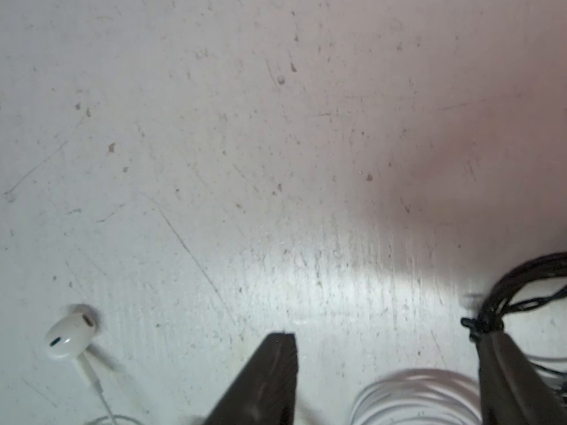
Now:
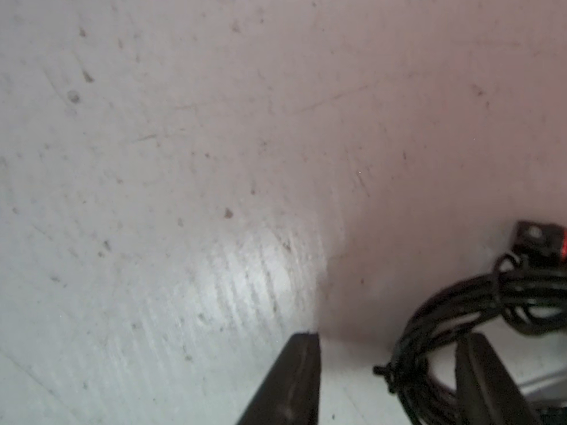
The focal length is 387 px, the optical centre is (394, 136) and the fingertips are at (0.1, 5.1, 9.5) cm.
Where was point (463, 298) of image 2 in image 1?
[544, 268]
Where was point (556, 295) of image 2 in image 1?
out of view
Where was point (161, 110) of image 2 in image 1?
[337, 97]
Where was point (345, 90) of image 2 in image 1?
[469, 100]
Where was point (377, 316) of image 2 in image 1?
[469, 276]
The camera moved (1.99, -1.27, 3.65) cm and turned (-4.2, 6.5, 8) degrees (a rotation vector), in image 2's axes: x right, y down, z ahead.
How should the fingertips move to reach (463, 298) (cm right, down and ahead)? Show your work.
Match in image 1: (544, 268)
Lens distortion: small
Without the rotation = (544, 268) rotated by (4.2, -6.5, -8) degrees = (507, 215)
Parallax in y = 215 − 298 = -83 px
Pixels from centre = 215 − 136 = 79 px
Depth = (focal length × move down − pixels from centre × move ahead) ÷ parallax = (387 × (-1.27) − 79 × 3.65) ÷ (-83) = (-491.49 − 288.35) ÷ (-83) = -779.84 ÷ (-83) = 9.4 cm
Right of the camera ≈ 1.7 cm
Down from the camera ≈ 3.7 cm
Offset = (right, down, depth) − fingertips = (1.7, 3.7, 9.4) − (0.1, 5.1, 9.5) = (1.6, -1.4, -0.1) cm
If I closed now, would that point be between the fingertips? maybe
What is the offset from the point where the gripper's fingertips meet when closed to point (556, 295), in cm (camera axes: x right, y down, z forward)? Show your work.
Match in image 1: out of view, so can't triangulate
Depth by eye ≈ 9.0 cm
Right of the camera ≈ 3.8 cm
Down from the camera ≈ 3.4 cm
Offset = (right, down, depth) − fingertips = (3.8, 3.4, 9.0) − (0.1, 5.1, 9.5) = (3.7, -1.7, -0.5) cm
If I closed now, would that point be between the fingertips? maybe
